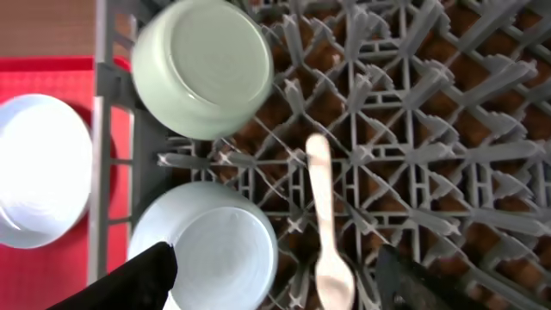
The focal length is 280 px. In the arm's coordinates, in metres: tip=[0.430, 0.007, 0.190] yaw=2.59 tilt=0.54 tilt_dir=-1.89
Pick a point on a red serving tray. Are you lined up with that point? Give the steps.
Red serving tray: pixel (43, 271)
Where the gripper would land: (299, 206)
Error right in the image ≈ -0.314 m
Error up in the image ≈ -0.087 m
Image right, in the arm's axes = (cos(yaw), sin(yaw)) = (cos(2.59), sin(2.59)) = (-0.852, 0.524)
Image up, in the arm's axes = (-sin(yaw), cos(yaw)) = (-0.524, -0.852)
Move = error right × image right + error up × image up = -0.314 × (-0.852, 0.524) + (-0.087) × (-0.524, -0.852) = (0.313, -0.090) m
Goal = tip + move = (0.430, 0.007) + (0.313, -0.090) = (0.743, -0.083) m
Distance to move = √(0.313² + (-0.090)²) = 0.326 m
Lined up (within 0.02 m)? 0.326 ≥ 0.02, so no
